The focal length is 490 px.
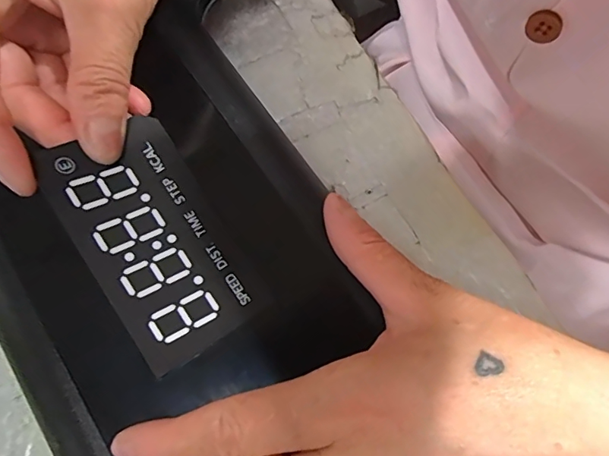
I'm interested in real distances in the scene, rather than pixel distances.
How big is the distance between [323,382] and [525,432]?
0.186 ft

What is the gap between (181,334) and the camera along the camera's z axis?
0.178 metres

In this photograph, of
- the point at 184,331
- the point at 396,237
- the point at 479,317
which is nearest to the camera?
the point at 479,317

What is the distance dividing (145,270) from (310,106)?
130 millimetres

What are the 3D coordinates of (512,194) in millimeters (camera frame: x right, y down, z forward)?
(119, -19, 272)

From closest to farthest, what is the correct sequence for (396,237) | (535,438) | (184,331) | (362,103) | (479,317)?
(535,438) < (479,317) < (184,331) < (396,237) < (362,103)

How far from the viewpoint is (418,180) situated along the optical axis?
0.252m

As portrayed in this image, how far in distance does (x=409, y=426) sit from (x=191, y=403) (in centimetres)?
8.0

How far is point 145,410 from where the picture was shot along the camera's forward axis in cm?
16.9

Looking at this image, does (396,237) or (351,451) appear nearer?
(351,451)

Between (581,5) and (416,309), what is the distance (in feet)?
0.351

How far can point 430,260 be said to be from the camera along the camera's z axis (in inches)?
9.27

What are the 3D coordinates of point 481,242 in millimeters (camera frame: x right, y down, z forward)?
(89, 7, 240)

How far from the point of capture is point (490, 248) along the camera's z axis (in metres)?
0.240

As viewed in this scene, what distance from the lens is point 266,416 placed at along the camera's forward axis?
13.8cm

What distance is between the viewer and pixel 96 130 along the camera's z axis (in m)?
0.184

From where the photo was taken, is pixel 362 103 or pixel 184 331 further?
pixel 362 103

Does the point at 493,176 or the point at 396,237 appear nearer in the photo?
the point at 396,237

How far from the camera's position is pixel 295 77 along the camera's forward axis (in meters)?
0.271

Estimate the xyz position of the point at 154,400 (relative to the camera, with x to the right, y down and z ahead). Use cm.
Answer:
(-5.2, 6.0, 17.1)

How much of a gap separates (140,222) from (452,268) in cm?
14.2

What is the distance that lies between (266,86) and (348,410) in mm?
189

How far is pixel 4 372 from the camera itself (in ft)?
0.753
